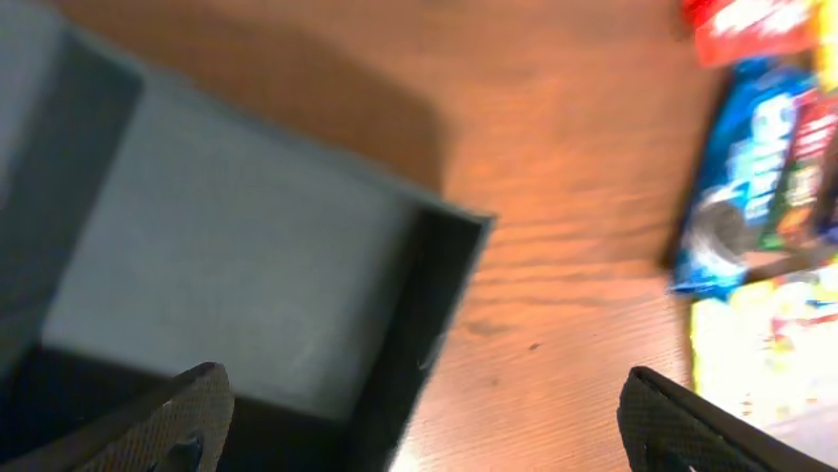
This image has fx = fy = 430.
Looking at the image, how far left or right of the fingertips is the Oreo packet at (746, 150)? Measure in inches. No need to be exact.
right 9 inches

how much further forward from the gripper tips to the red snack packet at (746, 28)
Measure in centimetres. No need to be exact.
around 27 centimetres

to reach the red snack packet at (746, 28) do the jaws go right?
yes

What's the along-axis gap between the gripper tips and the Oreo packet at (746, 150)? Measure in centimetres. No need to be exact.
around 24 centimetres

